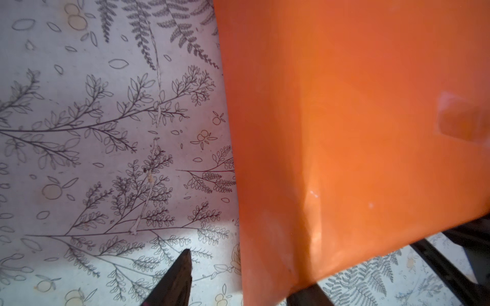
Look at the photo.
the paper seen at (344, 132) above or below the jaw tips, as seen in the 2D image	Above.
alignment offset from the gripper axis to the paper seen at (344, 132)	Right: 3.7 centimetres, then up: 7.0 centimetres.
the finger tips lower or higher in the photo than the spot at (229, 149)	Lower.
